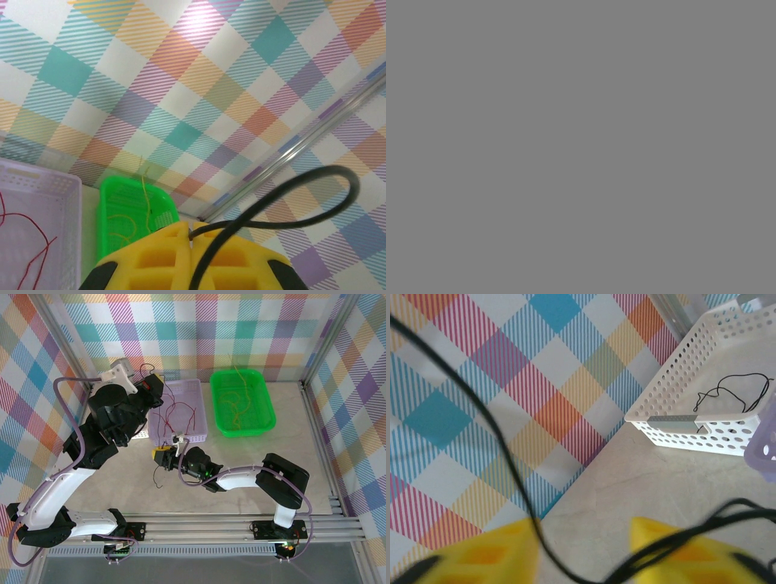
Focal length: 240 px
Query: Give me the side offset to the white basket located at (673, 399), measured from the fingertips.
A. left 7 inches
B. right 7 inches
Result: B. right 7 inches
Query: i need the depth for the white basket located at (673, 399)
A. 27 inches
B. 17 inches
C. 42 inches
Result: B. 17 inches
